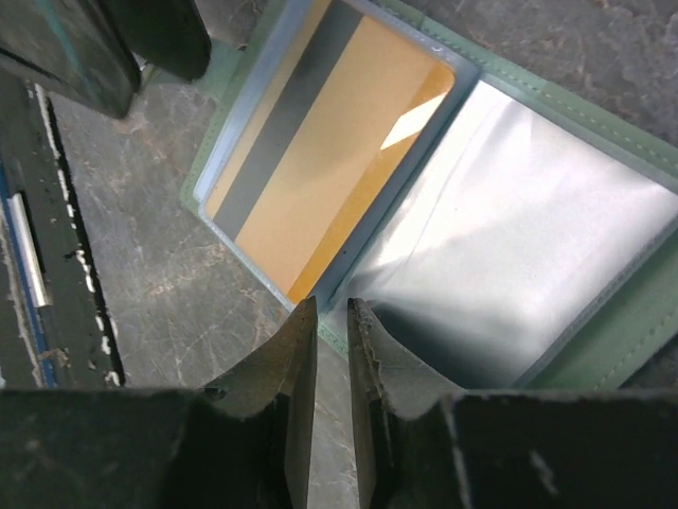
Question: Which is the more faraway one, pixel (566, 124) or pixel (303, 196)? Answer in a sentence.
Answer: Measured from the camera, the farther of pixel (566, 124) and pixel (303, 196) is pixel (303, 196).

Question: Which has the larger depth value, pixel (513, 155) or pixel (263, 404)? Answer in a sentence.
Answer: Measured from the camera, the farther of pixel (513, 155) and pixel (263, 404) is pixel (513, 155).

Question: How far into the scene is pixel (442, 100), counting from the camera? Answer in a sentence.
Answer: The range from the camera to pixel (442, 100) is 0.123 metres.

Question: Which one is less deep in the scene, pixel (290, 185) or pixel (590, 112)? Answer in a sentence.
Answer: Between pixel (290, 185) and pixel (590, 112), the one closer to the camera is pixel (590, 112).

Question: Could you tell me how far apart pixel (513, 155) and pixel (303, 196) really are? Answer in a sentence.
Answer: The 3D distance between pixel (513, 155) and pixel (303, 196) comes to 0.064 metres.

